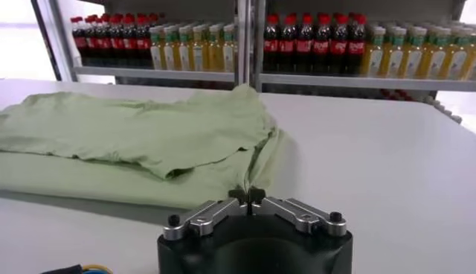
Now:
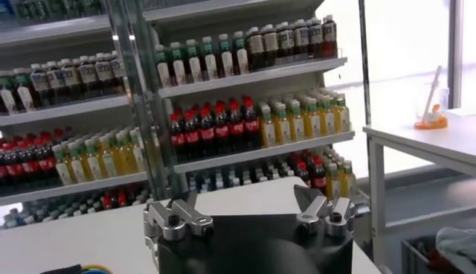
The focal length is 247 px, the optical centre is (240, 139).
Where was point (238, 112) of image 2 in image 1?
[345, 29]
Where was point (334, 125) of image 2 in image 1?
[461, 69]
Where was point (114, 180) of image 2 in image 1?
[199, 74]
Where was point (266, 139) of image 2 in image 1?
[368, 67]
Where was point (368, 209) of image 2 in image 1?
hidden
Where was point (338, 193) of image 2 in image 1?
hidden
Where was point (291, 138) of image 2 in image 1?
[397, 73]
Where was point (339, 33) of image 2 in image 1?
out of view
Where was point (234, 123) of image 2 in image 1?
[337, 41]
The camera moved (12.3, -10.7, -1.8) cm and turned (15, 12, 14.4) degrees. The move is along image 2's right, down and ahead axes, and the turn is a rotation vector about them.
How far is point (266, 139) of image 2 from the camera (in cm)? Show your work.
Match in image 1: (368, 67)
Lens distortion: small
With the camera's turn undone = (368, 67) rotated by (-15, -12, -14.4) degrees = (293, 116)
Parallax in x = 293 - 266 = 27 px
Pixels from centre = 293 - 240 = 53 px
Depth = (focal length × move right - pixels from centre × move ahead) / parallax = (247 × 12.3 - 53 × (-1.8)) / 27 = (3038.1 - (-95.4)) / 27 = 3133.5 / 27 = 116.1 cm
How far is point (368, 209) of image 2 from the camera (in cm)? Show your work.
Match in image 1: hidden, so can't triangulate
Depth by eye ≈ 116.6 cm
